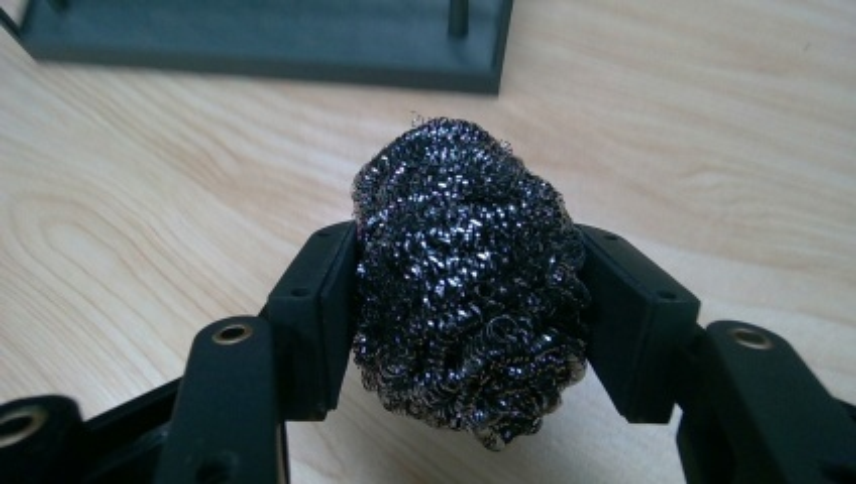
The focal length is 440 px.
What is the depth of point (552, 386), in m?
0.080
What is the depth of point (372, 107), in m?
0.192
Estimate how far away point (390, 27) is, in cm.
18.9
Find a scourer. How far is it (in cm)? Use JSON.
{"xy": [473, 295], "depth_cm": 7.7}
